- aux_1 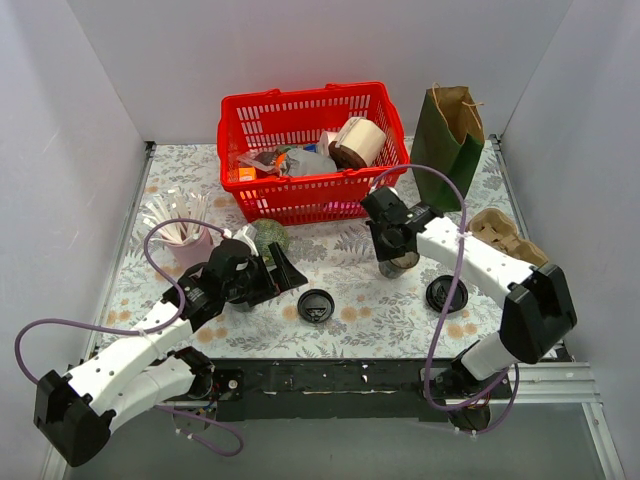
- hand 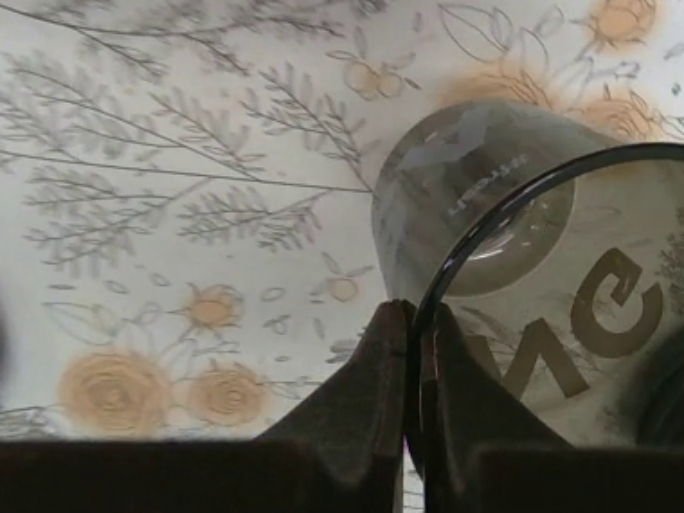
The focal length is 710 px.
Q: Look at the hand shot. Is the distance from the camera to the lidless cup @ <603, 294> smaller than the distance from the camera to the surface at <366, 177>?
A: yes
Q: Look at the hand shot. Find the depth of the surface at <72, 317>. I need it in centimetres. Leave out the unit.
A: 26.6
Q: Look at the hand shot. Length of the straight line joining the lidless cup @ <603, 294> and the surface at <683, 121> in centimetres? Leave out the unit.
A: 9.8
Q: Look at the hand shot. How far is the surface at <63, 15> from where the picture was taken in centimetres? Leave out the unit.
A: 22.2
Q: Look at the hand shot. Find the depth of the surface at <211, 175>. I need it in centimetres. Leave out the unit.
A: 24.2
